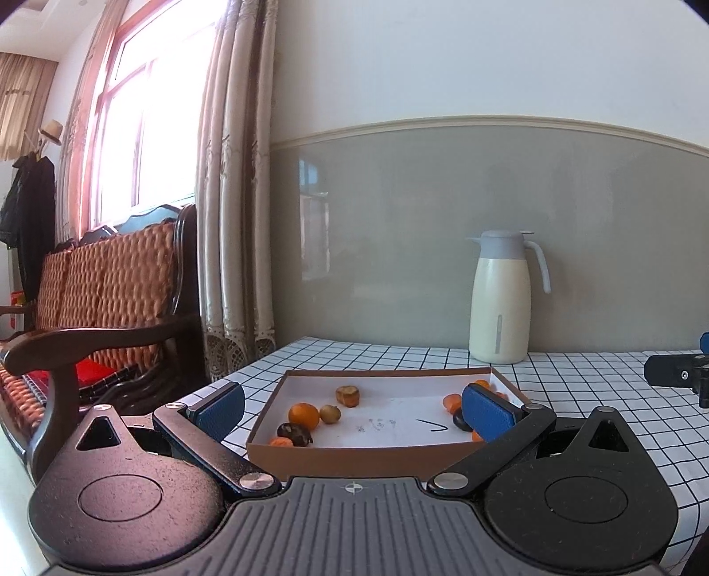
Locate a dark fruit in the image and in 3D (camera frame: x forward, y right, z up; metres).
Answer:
(294, 434), at (0.362, -0.070, -0.148)

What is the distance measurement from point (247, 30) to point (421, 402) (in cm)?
110.8

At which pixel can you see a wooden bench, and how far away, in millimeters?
[102,301], 1008 millimeters

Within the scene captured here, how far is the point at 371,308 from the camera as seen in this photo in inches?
33.49

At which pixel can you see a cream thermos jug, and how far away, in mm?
(500, 299), 624 mm

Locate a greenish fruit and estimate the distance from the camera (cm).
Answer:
(330, 413), 42.5 cm

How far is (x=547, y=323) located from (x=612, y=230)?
0.294 m

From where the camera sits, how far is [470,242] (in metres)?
0.744

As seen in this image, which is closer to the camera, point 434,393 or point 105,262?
point 434,393

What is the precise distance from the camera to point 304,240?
0.890 m

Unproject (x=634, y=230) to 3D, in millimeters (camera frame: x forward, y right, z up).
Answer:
(586, 695, 190)

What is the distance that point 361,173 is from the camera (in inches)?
31.96

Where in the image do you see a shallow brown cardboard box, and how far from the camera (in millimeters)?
(354,456), 296 millimeters

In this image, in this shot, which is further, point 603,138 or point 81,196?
point 81,196

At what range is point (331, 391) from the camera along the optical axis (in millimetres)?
509

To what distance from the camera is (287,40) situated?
834 millimetres

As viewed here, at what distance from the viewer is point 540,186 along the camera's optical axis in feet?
2.176

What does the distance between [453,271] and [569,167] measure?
406mm

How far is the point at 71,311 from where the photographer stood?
112.0cm

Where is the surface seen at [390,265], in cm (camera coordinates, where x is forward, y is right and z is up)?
(81.9, 8.9, 10.5)

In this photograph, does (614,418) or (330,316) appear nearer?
(614,418)

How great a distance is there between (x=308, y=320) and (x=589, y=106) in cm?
98.5
